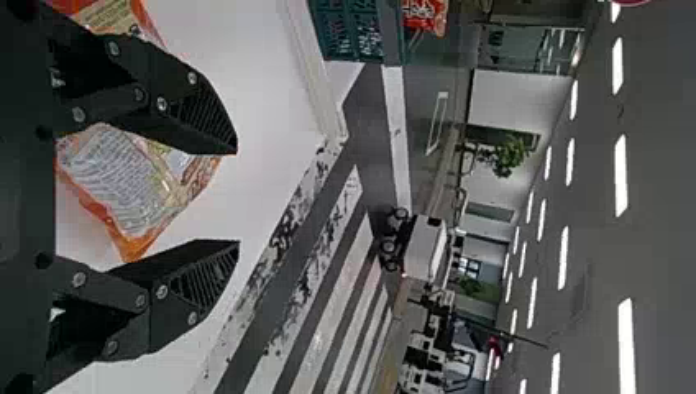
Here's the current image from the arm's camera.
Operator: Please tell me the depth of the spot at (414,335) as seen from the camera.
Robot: Estimated at 858.3 centimetres.
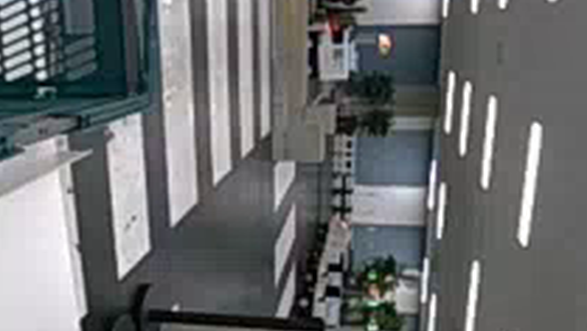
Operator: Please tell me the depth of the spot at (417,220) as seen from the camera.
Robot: Estimated at 1416.1 centimetres.
